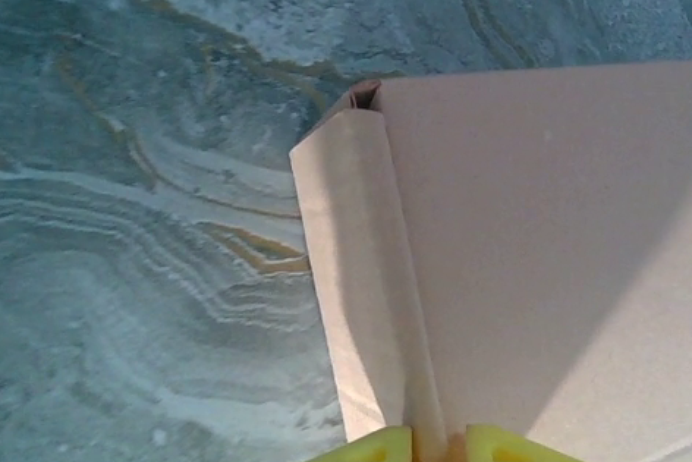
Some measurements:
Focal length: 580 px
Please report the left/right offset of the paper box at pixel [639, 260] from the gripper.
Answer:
That's 1.6 inches to the right.
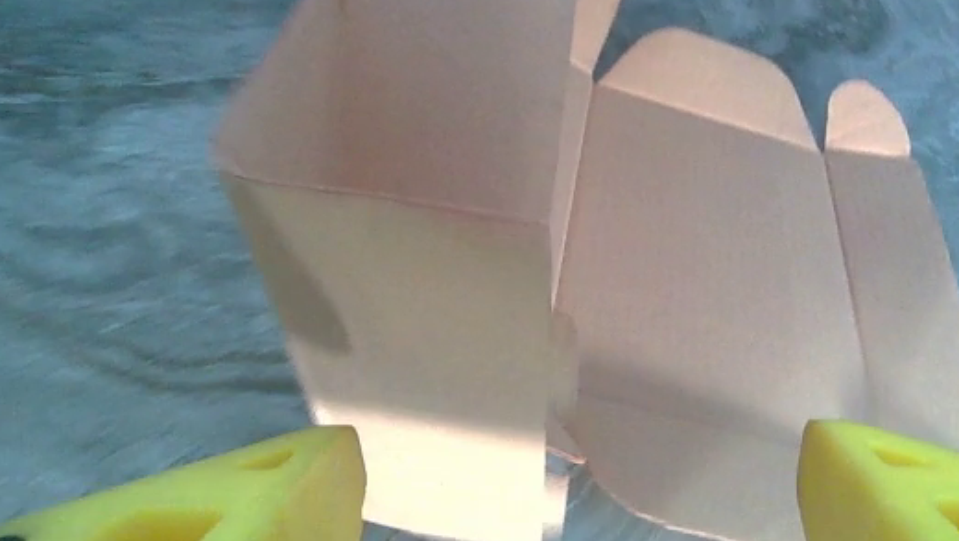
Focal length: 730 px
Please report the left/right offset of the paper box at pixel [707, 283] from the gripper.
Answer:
That's 1.7 inches to the right.
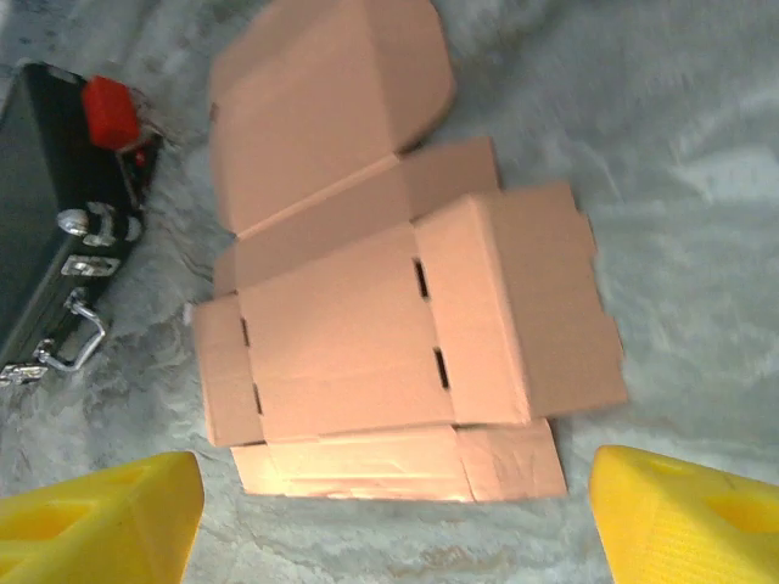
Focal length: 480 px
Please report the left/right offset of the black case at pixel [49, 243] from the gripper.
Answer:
That's 11.3 inches to the left.
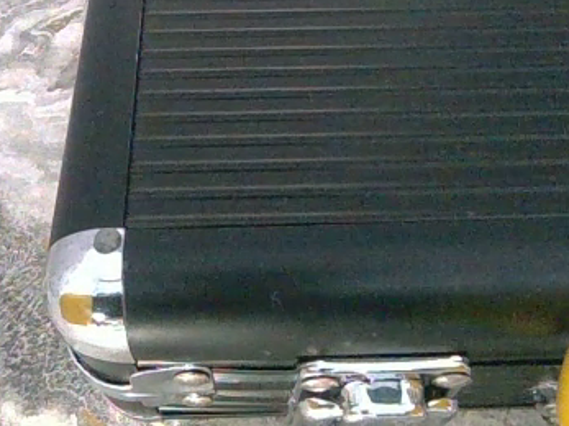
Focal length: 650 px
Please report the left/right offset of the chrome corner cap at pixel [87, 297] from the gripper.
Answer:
That's 0.8 inches to the left.
